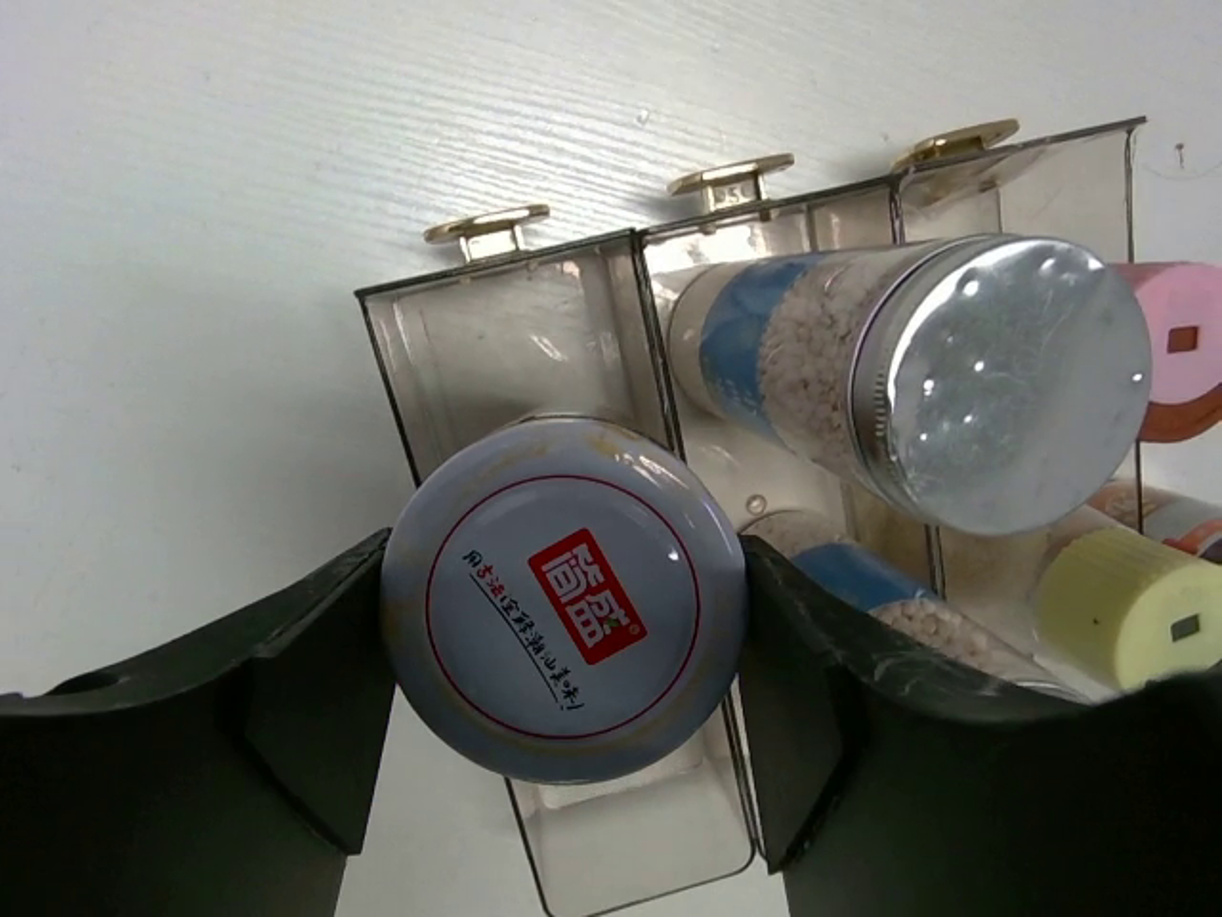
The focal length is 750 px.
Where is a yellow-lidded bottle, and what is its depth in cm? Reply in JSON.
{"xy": [1131, 606], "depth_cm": 20.8}
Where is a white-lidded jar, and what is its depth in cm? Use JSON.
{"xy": [566, 572], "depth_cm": 12.0}
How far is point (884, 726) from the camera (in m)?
0.068
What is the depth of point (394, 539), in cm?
12.3
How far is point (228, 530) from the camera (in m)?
0.273
